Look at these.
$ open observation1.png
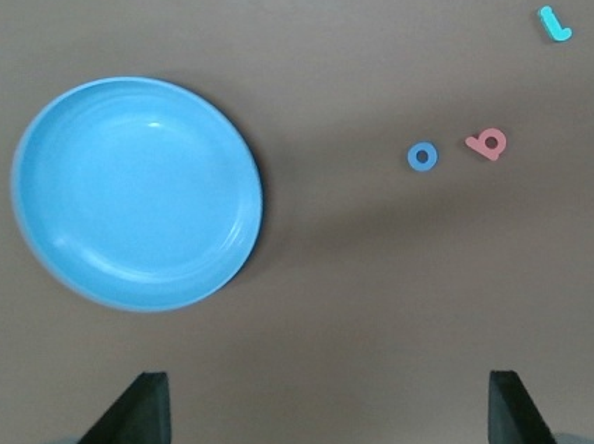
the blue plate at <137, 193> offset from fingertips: left: 7.1 inches, up: 0.9 inches, forward: 11.6 inches
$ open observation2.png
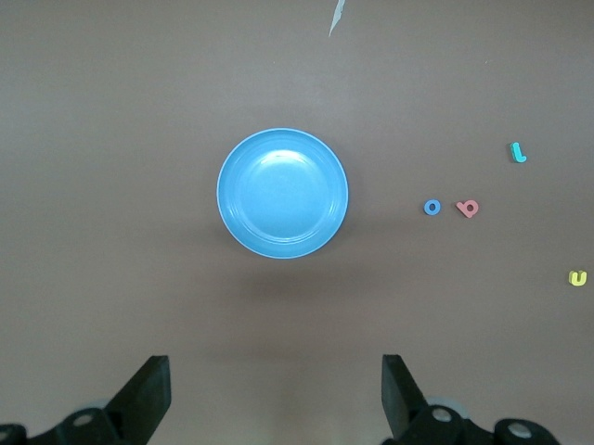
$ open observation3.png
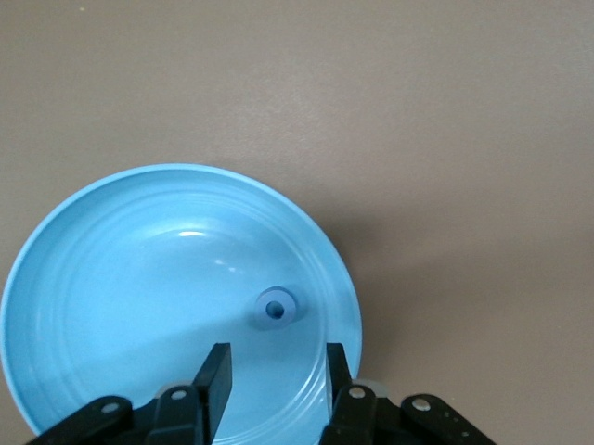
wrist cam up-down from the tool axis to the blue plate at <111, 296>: up: 0.6 inches
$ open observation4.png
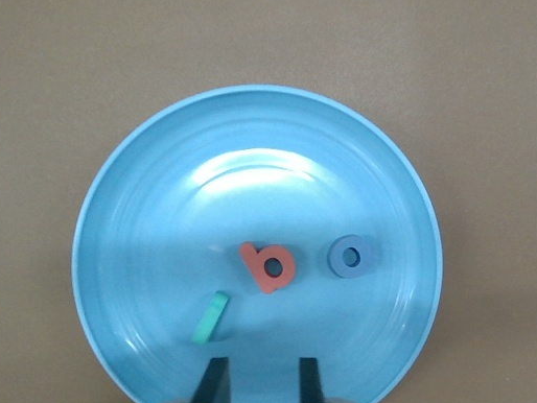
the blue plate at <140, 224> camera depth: 8.8 inches
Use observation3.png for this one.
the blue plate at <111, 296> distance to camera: 8.4 inches
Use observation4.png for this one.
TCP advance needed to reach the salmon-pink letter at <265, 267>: 2.9 inches
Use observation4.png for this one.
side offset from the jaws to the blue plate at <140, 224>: left: 2.8 inches
